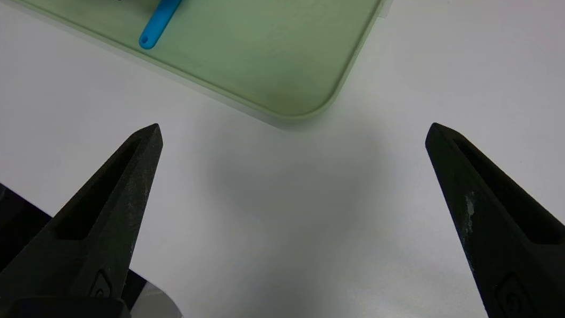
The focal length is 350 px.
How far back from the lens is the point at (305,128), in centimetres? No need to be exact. 25
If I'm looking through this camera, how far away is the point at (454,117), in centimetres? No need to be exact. 24
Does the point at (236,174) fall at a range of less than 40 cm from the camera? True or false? True.
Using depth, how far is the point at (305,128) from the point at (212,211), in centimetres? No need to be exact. 9
